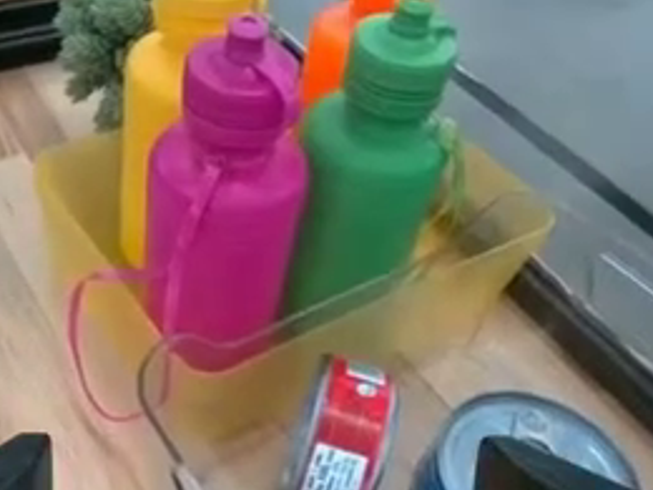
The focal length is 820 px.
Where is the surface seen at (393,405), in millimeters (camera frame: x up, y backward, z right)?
(-68, -349, 27)

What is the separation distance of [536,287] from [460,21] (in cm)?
241.8

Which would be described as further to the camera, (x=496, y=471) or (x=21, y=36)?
(x=21, y=36)

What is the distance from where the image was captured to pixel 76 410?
40.8cm

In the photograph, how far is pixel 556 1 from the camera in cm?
304.6

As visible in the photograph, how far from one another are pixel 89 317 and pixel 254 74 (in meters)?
0.183

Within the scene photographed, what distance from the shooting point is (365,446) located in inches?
13.20

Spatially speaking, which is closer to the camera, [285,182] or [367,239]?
[285,182]

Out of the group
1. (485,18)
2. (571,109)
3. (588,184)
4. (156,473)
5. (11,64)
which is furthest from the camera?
(485,18)

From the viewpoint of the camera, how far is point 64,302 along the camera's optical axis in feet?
1.514

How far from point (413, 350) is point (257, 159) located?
0.173m

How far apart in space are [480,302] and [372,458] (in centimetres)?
18.5

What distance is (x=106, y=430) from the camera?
40.3cm

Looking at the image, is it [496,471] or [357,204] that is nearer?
[496,471]

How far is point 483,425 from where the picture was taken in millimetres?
361

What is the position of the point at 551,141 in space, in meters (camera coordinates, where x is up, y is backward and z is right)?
(0.271, -2.379, 0.592)

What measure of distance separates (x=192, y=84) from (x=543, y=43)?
103.70 inches

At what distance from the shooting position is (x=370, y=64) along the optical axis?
1.214 ft

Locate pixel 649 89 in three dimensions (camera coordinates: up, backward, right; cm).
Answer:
(45.5, -269.0, 94.4)

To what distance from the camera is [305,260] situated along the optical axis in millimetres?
425

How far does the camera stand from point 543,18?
114.97 inches

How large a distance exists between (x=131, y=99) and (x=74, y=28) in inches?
3.82

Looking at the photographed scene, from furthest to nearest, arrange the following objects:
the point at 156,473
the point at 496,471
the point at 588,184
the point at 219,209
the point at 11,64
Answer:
1. the point at 588,184
2. the point at 11,64
3. the point at 156,473
4. the point at 219,209
5. the point at 496,471
